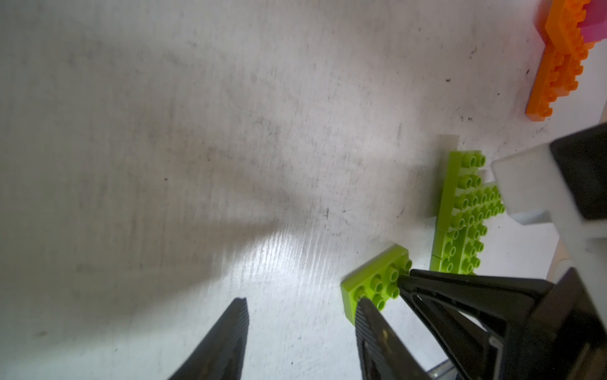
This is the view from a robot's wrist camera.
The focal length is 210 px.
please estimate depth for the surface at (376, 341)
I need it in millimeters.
Approximately 70 mm.
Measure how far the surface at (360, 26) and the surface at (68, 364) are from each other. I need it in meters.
My estimate is 0.203 m.
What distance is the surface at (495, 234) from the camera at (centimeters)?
The camera is 27.4 cm from the surface at (495, 234).
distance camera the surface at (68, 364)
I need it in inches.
The camera is 3.4 in from the surface at (68, 364).
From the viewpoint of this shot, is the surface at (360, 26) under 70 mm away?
no
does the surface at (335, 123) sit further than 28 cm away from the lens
no
